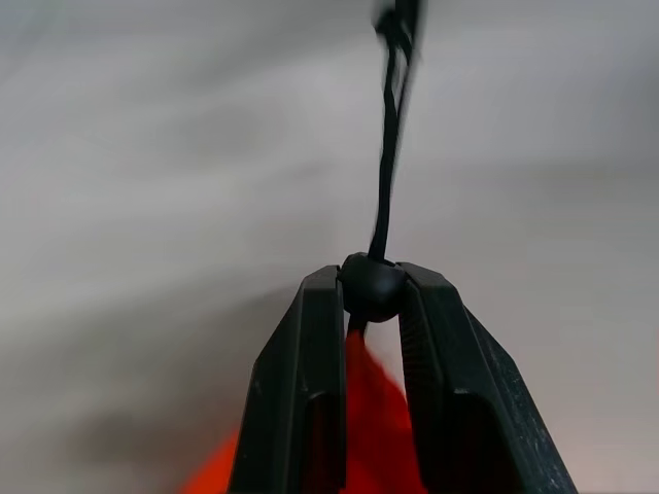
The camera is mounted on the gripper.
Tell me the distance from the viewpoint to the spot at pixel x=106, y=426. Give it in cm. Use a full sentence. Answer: The spot at pixel x=106, y=426 is at a depth of 11.1 cm.
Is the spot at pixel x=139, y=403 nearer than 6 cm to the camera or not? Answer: no
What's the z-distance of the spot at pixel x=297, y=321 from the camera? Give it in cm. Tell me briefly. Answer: The depth of the spot at pixel x=297, y=321 is 7.3 cm.
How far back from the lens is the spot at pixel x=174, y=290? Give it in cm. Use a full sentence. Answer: From the viewpoint of this photo, the spot at pixel x=174, y=290 is 13.0 cm away.
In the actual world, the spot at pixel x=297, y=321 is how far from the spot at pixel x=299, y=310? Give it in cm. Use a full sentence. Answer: A string stretched from the spot at pixel x=297, y=321 to the spot at pixel x=299, y=310 would measure 0.4 cm.
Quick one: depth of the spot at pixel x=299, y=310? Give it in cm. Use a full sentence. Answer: From where the picture was taken, the spot at pixel x=299, y=310 is about 7.6 cm away.
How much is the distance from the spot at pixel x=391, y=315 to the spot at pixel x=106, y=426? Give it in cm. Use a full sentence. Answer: The real-world distance between the spot at pixel x=391, y=315 and the spot at pixel x=106, y=426 is approximately 8.5 cm.
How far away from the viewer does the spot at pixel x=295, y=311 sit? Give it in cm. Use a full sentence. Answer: From the viewpoint of this photo, the spot at pixel x=295, y=311 is 7.7 cm away.
